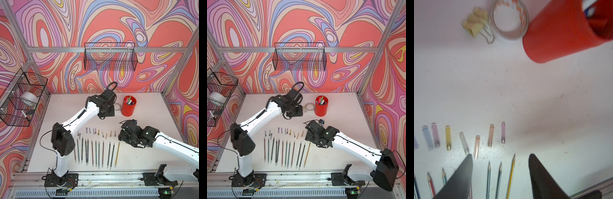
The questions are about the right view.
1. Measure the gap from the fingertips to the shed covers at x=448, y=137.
20.1 cm.
